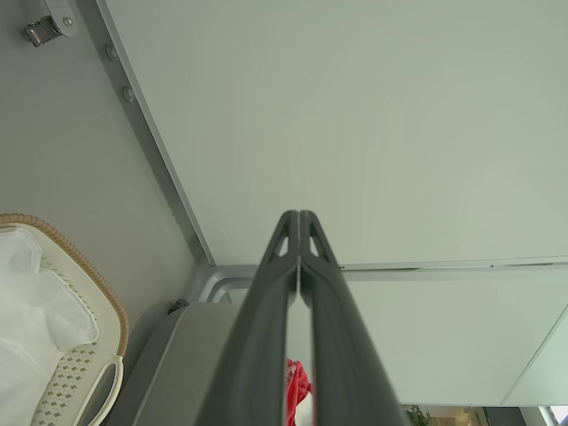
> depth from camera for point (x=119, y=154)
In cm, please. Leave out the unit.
66.5
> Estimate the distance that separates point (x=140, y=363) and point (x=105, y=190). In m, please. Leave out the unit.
0.397
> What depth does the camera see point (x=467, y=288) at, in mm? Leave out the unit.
854
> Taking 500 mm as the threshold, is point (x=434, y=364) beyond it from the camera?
yep
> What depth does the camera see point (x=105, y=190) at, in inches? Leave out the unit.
24.4
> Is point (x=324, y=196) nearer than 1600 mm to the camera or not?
yep
